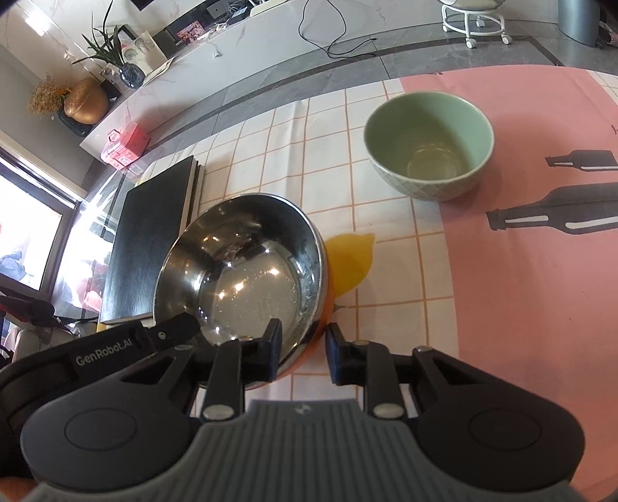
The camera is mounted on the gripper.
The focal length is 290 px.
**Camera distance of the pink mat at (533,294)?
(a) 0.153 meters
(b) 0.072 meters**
a

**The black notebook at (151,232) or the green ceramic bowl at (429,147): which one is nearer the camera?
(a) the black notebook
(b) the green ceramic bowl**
b

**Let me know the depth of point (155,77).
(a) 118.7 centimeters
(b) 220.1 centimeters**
a

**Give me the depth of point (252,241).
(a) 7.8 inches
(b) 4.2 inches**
a

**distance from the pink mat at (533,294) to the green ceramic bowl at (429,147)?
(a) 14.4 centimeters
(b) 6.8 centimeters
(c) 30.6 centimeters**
a

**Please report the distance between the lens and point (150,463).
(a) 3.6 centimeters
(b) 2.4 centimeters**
a

